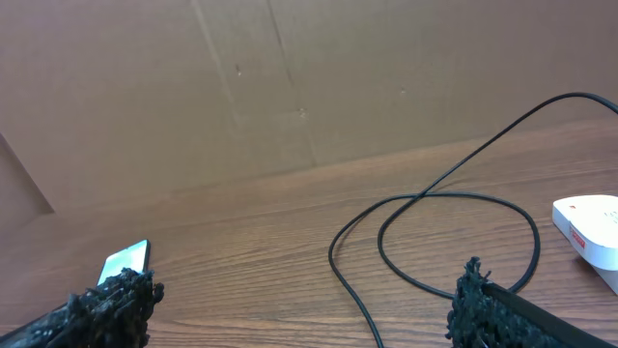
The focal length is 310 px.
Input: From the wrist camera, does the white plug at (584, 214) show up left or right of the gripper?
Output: right
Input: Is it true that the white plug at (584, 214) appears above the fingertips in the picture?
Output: yes
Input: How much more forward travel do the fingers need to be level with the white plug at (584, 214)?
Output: 18.2 centimeters
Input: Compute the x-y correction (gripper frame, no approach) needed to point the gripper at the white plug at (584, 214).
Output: 26.3 centimeters right, then 8.7 centimeters down
